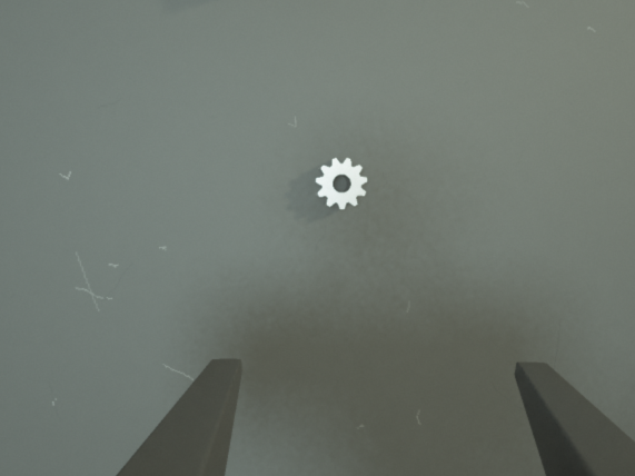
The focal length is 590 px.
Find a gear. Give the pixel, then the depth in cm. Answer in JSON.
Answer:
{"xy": [349, 188], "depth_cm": 25.8}

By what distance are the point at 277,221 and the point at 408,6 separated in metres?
0.115

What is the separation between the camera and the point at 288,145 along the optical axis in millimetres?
268

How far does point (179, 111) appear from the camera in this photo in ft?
0.861

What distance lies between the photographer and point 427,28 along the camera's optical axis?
0.269m

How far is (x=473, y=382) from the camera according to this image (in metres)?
0.285

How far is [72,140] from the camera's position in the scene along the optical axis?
0.259m

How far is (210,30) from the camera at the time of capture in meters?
0.261

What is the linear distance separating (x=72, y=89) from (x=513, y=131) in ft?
0.656

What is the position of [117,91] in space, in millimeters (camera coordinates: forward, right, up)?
(259, -87, 64)

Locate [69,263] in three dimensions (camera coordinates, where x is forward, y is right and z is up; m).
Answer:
(0.264, -0.109, -0.011)

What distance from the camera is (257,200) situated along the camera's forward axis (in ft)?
0.881

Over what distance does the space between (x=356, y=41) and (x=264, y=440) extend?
18.9 centimetres

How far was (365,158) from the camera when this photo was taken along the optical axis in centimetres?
27.1
